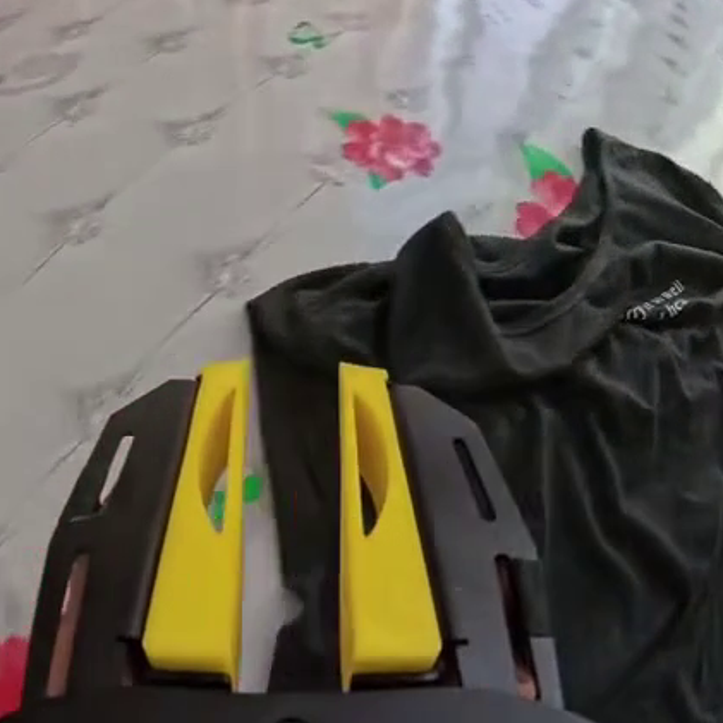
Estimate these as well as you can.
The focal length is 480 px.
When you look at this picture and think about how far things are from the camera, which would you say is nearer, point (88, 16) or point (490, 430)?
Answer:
point (490, 430)
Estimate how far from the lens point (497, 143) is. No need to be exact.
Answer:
41 centimeters
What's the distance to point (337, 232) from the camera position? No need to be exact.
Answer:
34 centimeters
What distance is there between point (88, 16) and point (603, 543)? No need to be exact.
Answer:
70 centimeters
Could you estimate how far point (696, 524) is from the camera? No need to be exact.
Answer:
31 centimeters
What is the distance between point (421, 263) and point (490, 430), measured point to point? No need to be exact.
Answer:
12 centimeters
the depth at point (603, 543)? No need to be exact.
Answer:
28 centimeters
